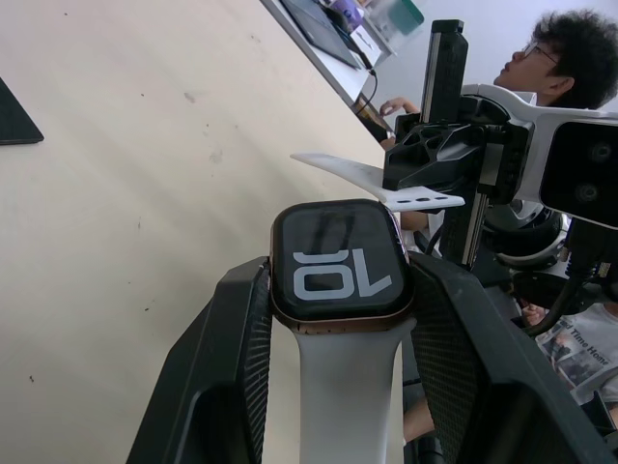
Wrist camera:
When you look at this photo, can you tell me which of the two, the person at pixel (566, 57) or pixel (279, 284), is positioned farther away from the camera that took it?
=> person at pixel (566, 57)
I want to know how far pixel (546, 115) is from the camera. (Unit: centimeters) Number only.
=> 16.1
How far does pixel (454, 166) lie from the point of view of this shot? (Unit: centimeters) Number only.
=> 14.5
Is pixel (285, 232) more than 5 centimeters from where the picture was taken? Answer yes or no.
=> Yes
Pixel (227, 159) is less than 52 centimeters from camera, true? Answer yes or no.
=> Yes
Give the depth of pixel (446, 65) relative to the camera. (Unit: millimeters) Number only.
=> 167
